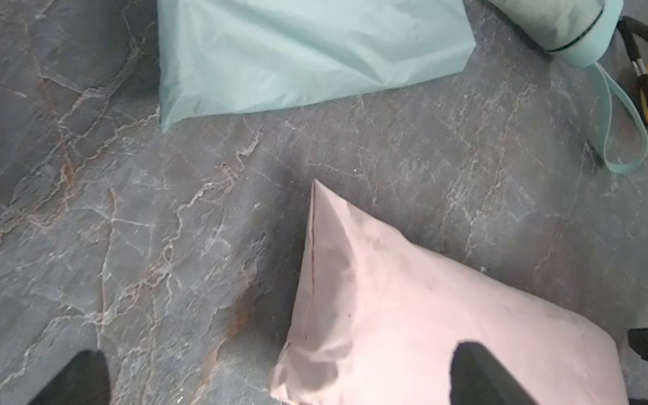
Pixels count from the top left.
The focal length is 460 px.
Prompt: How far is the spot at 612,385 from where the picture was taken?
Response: It's about 25.2 centimetres away.

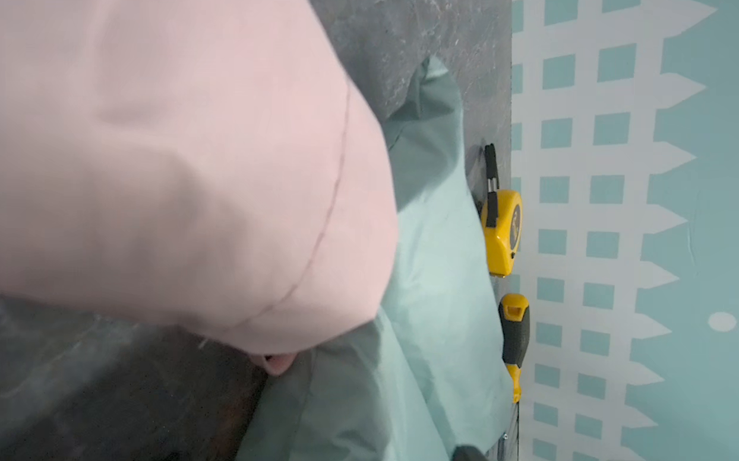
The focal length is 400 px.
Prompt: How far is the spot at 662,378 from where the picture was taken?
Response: It's about 51.3 centimetres away.

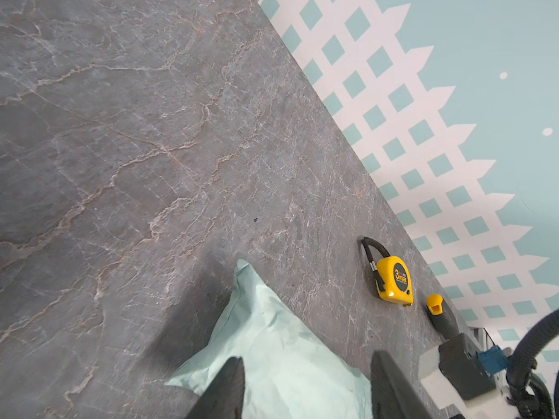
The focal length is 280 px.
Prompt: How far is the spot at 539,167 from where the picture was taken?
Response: It's about 36.5 centimetres away.

